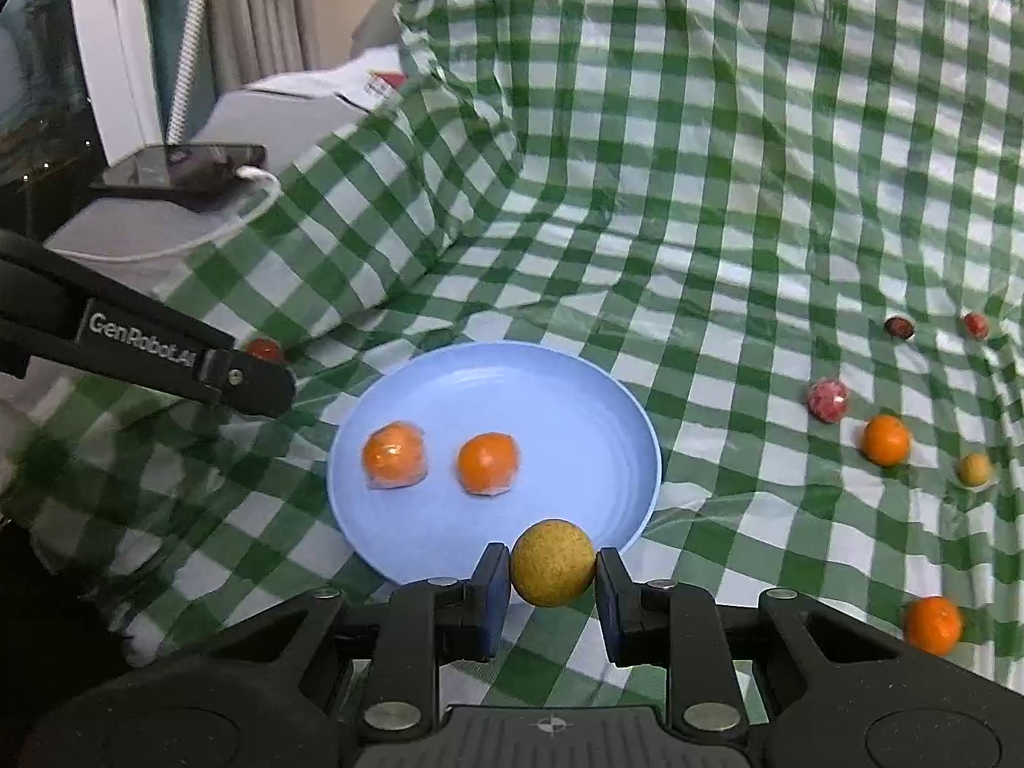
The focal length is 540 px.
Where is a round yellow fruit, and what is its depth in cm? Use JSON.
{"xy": [553, 563], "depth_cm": 13.3}
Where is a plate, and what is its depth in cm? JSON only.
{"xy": [559, 396], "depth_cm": 37.6}
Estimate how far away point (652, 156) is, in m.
0.54
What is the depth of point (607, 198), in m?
0.57
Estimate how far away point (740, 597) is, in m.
0.29
